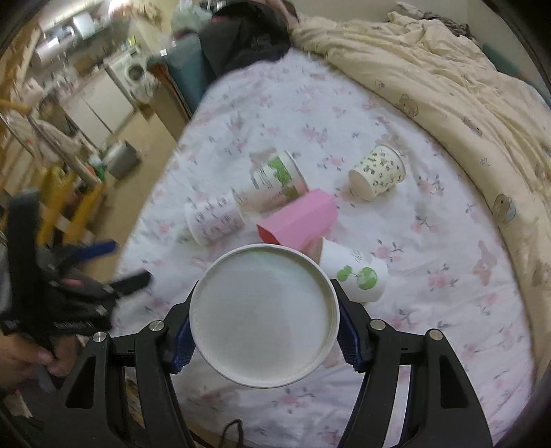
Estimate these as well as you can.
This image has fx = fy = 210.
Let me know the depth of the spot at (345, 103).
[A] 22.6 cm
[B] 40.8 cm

[B]

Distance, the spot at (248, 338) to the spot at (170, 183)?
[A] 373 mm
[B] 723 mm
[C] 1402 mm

[A]

